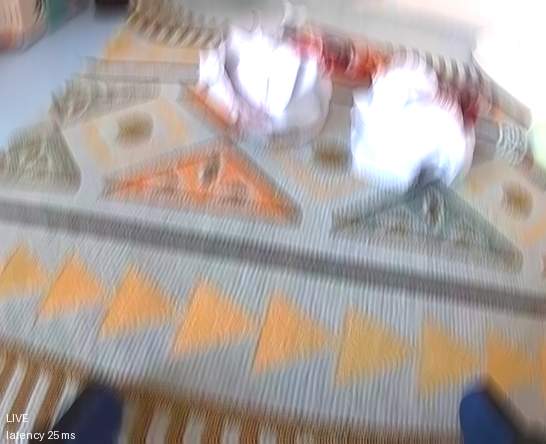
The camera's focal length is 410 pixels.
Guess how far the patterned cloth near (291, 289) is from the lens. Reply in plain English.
It's roughly 14.0cm from the lens.

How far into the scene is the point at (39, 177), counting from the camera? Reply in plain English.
Maybe 17.4cm.

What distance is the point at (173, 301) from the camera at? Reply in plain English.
Maybe 13.4cm.

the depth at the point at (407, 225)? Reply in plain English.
The point at (407, 225) sits about 16.5cm away.

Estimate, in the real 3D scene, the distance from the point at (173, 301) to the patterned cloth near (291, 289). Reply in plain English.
Somewhere around 4.1cm.

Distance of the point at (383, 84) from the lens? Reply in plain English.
Maybe 15.7cm.

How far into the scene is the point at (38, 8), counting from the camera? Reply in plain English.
Around 29.5cm.

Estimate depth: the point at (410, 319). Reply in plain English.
13.5cm, roughly.

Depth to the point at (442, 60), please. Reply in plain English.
Close to 29.4cm.

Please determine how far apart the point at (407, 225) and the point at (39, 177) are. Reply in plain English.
I'd say 17.1cm.

